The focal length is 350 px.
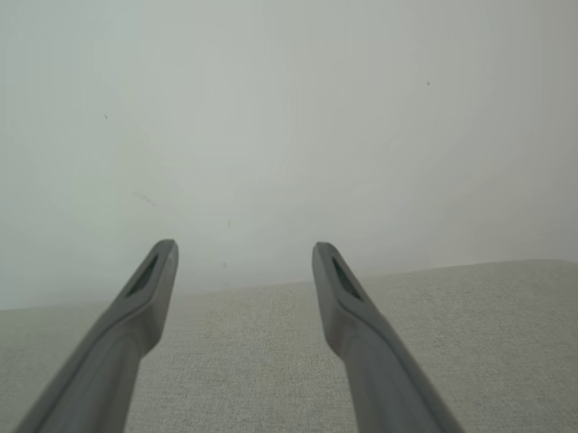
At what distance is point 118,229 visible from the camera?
0.685 metres

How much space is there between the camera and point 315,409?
26.5 centimetres

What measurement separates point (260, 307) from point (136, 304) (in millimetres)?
333

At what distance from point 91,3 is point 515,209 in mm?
830

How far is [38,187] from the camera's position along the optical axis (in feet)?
2.127

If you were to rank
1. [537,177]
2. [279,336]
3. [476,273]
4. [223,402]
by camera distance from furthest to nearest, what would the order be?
[537,177]
[476,273]
[279,336]
[223,402]

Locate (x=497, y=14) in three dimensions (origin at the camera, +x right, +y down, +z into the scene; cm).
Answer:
(31.7, -31.0, 53.9)

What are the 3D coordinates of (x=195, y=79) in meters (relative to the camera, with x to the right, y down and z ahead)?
(-0.161, -0.238, 0.571)

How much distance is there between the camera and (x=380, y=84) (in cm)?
57.9

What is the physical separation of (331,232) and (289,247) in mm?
89

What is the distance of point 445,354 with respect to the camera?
306 millimetres

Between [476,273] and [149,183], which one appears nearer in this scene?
[476,273]

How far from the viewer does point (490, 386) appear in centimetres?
27.4

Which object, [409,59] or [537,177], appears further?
[537,177]

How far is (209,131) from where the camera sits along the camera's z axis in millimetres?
607

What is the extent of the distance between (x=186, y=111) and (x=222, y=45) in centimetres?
12.9

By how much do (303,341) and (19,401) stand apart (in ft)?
0.879

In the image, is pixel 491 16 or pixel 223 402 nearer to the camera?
pixel 223 402

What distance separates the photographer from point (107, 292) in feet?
2.450

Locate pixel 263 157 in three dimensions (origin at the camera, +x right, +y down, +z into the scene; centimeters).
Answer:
(-4.7, -10.9, 62.7)

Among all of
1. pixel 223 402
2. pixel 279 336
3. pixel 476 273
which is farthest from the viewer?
pixel 476 273

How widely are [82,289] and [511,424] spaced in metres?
0.802

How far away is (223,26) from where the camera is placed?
54.0 centimetres
